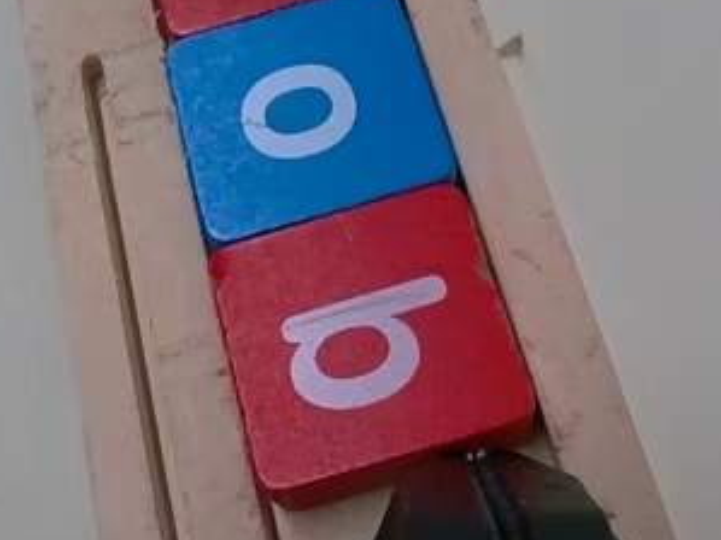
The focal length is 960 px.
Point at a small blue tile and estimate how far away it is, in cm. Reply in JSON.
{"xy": [346, 131], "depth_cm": 12.3}
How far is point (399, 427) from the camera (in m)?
0.095
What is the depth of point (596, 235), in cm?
12.9
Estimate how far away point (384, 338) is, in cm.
10.5
